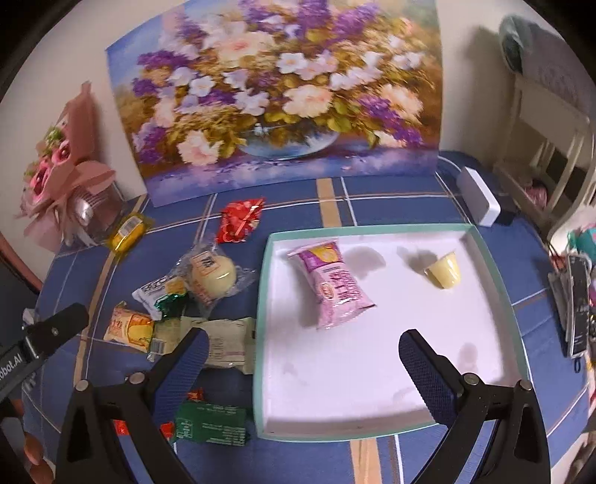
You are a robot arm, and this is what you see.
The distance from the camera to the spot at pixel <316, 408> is 18.7 cm.
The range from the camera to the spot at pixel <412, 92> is 26.7 cm.
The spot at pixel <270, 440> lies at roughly 17.2 cm from the camera.
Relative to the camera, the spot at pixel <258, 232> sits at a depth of 32.9 cm.
